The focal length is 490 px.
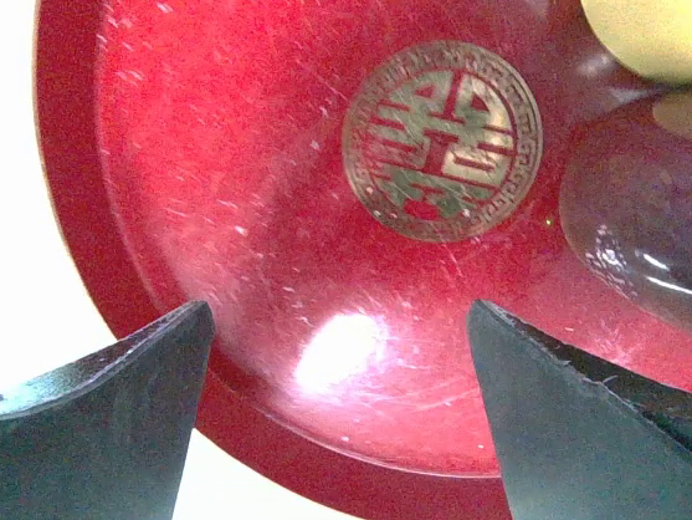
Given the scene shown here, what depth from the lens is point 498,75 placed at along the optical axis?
164 mm

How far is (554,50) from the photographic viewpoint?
6.24 inches

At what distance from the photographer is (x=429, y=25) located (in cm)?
16.4

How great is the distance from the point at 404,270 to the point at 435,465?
0.291ft

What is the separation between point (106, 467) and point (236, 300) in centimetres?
12.4

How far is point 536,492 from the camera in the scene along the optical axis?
10.0cm

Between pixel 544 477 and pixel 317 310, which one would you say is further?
pixel 317 310

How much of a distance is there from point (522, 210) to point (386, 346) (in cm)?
7.5

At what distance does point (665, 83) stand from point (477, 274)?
0.086m

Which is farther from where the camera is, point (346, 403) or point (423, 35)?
point (346, 403)

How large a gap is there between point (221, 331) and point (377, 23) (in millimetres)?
138

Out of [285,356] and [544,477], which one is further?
[285,356]

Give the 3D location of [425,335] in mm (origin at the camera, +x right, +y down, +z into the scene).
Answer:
(32, 30, 195)

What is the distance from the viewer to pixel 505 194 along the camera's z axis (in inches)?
6.86

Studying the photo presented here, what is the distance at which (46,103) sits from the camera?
18.3cm

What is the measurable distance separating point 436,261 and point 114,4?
15.7 cm

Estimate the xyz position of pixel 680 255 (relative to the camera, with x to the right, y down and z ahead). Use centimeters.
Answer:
(8.1, -0.1, 11.7)

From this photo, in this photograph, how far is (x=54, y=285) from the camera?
0.753ft

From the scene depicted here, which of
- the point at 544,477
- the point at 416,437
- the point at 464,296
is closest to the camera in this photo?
the point at 544,477

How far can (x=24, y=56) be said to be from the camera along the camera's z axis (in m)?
0.201

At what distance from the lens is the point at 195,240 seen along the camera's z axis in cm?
20.4

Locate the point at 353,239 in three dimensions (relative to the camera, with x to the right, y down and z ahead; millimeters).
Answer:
(3, -8, 190)

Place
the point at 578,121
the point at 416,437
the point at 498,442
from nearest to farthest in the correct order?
the point at 498,442 → the point at 578,121 → the point at 416,437
